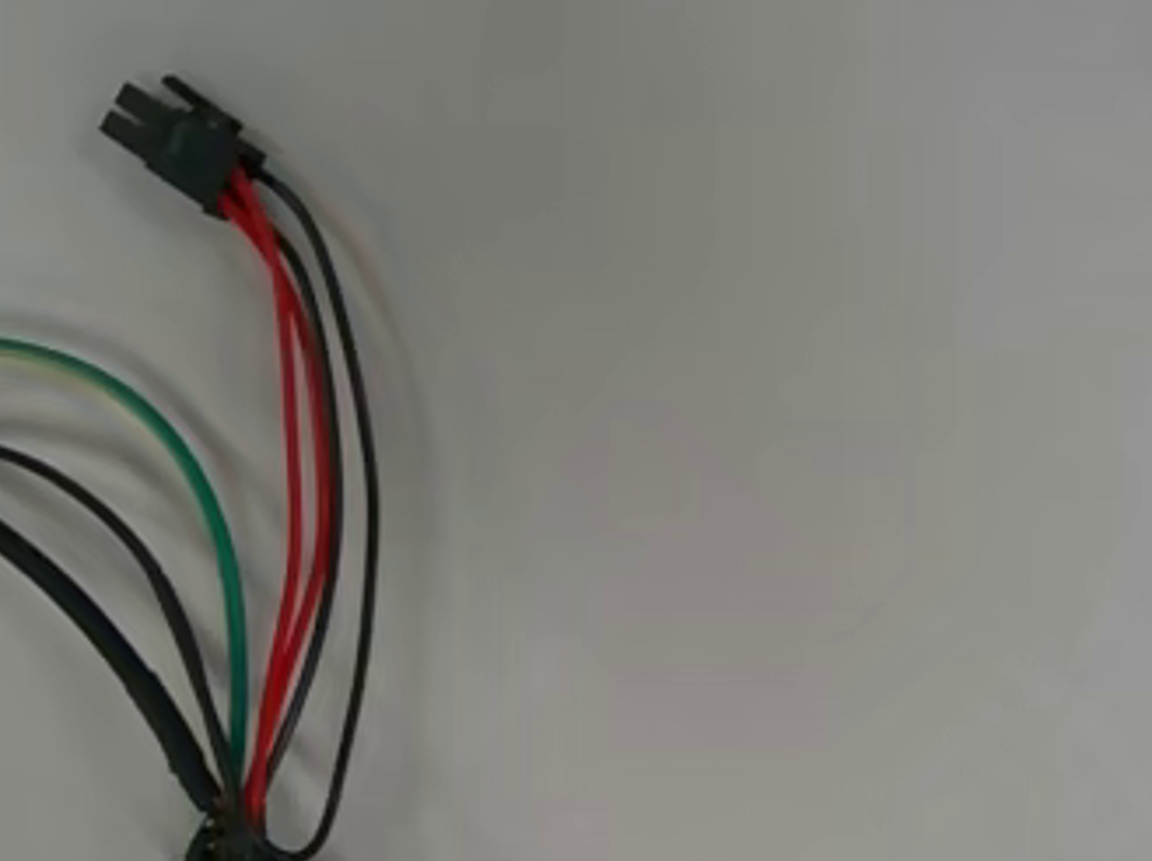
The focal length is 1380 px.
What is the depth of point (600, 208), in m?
0.233
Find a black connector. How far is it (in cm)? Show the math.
Position in the image: (201, 148)
Edges: (121, 91), (236, 178)
Size in the image = √((236 − 121)² + (178 − 91)²) = 144 px
Physical size ≈ 2.5 cm
Depth = focal length × physical size / size in the image = 1380 × 2.5 / 144 = 24.0 cm
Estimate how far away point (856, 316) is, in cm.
23.1
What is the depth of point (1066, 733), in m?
0.234
